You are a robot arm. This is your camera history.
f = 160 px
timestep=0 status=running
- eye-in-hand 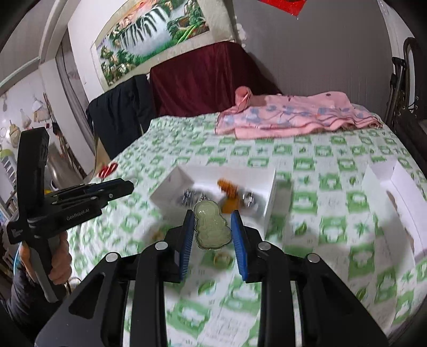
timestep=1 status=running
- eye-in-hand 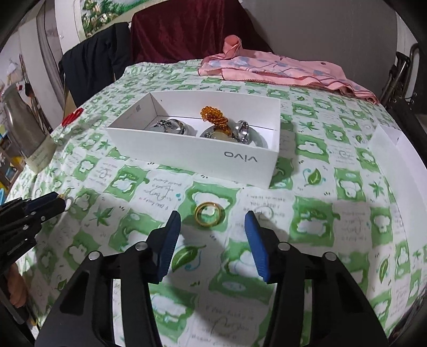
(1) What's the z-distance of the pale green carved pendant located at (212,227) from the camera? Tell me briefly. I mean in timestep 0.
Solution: 5.0 inches, roughly.
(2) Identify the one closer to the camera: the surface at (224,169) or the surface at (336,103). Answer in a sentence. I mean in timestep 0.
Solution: It's the surface at (224,169).
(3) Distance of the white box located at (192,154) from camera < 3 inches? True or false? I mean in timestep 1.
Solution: false
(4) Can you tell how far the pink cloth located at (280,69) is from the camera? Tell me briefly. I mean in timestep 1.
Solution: Approximately 12.9 inches.
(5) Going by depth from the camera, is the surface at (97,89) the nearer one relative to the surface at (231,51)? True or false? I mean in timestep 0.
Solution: false
